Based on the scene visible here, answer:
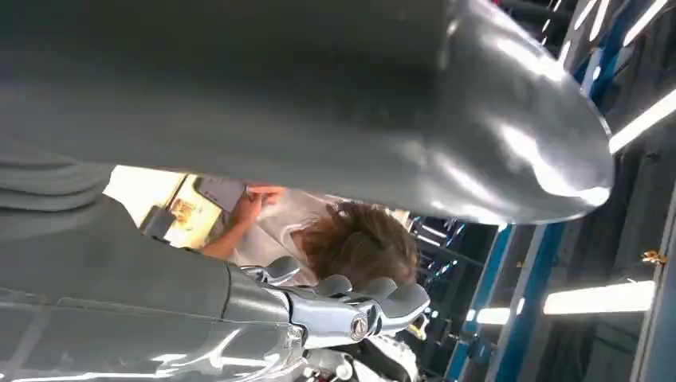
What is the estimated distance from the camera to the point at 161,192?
1.826ft

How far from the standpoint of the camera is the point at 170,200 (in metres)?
0.58

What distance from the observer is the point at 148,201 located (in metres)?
0.54

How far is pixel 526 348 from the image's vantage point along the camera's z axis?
317.9cm

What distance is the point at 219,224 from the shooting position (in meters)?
0.76

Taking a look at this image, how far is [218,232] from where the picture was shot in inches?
29.90

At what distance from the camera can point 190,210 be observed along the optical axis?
0.64 m
